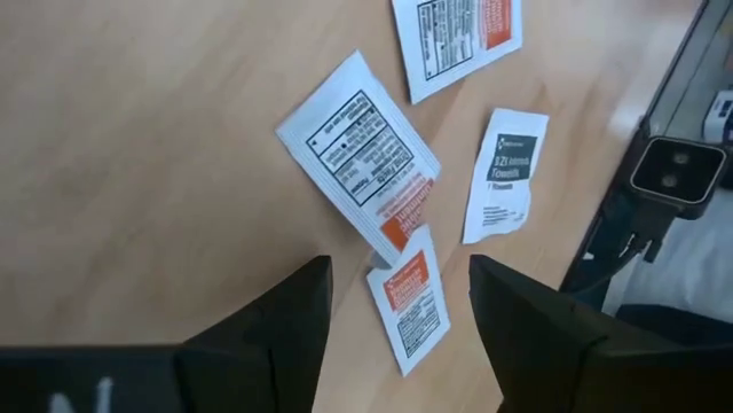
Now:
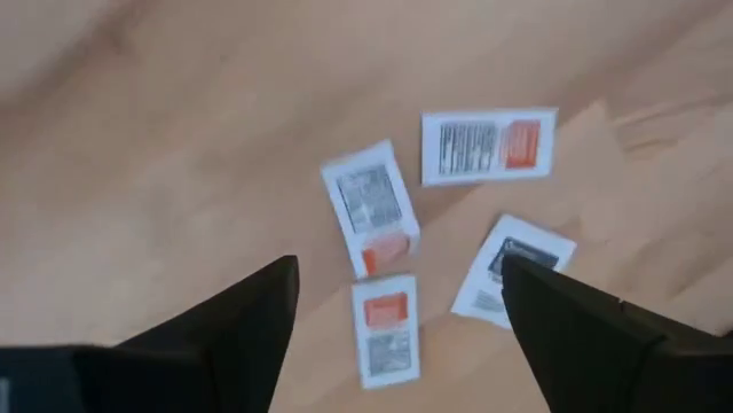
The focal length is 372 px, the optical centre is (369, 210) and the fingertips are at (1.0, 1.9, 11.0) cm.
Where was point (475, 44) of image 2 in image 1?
out of view
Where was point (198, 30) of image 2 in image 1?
out of view
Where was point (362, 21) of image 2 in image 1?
out of view
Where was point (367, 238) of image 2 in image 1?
[380, 205]
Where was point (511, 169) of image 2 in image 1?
[492, 49]
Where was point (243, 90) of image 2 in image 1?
out of view
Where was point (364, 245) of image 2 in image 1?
[380, 217]
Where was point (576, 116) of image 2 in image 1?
out of view
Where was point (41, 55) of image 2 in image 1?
out of view
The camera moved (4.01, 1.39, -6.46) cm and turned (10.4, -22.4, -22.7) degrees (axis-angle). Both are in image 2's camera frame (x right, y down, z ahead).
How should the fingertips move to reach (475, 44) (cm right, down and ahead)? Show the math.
In image 1: out of view, so can't triangulate
Estimated depth ≈ 15.3 cm
Right of the camera = (x - centre x) · depth / focal length = (475 - 369) · 15.3 / 372 = 4.4 cm
Down from the camera = (y - centre y) · depth / focal length = (44 - 210) · 15.3 / 372 = -6.8 cm
Offset = (right, down, depth) - fingertips = (4.4, -6.8, 15.3) - (1.0, 1.9, 11.0) = (3.4, -8.7, 4.3) cm
Between the fingers? no
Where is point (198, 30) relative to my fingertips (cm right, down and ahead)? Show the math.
In image 1: out of view, so can't triangulate
Estimated depth ≈ 13.3 cm
Right of the camera = (x - centre x) · depth / focal length = (198 - 369) · 13.3 / 372 = -6.1 cm
Down from the camera = (y - centre y) · depth / focal length = (30 - 210) · 13.3 / 372 = -6.4 cm
Offset = (right, down, depth) - fingertips = (-6.1, -6.4, 13.3) - (1.0, 1.9, 11.0) = (-7.1, -8.3, 2.3) cm
Between the fingers? no
